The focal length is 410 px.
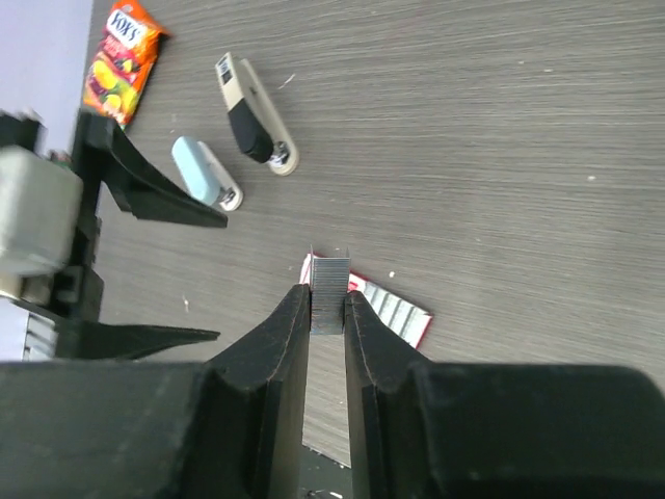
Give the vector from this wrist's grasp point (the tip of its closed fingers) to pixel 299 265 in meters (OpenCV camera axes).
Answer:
(-0.033, -0.001, 0.274)

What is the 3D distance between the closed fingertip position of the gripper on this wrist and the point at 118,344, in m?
0.142

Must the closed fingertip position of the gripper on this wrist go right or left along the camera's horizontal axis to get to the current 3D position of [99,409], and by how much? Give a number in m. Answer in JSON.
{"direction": "left", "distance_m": 0.016}

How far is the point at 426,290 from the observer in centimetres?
35.5

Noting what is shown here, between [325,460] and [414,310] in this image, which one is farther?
[325,460]

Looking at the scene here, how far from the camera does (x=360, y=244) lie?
0.389 meters

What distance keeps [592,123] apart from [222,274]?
38.9 centimetres

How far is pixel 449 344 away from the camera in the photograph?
0.343 metres

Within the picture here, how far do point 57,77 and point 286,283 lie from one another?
568mm

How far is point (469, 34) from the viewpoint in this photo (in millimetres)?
344

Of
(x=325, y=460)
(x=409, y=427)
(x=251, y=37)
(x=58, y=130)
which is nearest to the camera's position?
(x=409, y=427)

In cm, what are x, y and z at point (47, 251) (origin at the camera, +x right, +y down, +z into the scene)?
(-10.9, 0.1, 15.3)

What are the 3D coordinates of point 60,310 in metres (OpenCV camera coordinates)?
(-0.153, 0.034, 0.226)

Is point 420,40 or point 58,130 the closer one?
point 420,40

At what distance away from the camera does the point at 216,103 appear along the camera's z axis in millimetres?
494

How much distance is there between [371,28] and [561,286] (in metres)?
0.290

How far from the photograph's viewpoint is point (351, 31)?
403 millimetres

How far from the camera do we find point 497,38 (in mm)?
332

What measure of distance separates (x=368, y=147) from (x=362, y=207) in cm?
5.8

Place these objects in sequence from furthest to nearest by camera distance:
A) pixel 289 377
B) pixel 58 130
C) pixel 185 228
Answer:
1. pixel 58 130
2. pixel 185 228
3. pixel 289 377

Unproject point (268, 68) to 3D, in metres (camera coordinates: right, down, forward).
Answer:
(-0.074, -0.203, 0.455)

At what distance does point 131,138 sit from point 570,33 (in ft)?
1.789

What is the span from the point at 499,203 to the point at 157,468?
0.336 meters

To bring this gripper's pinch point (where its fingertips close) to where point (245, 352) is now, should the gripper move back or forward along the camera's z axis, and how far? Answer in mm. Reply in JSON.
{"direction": "back", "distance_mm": 64}

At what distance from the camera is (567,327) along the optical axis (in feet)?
0.982

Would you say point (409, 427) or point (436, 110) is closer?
point (409, 427)

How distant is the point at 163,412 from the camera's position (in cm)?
3.2
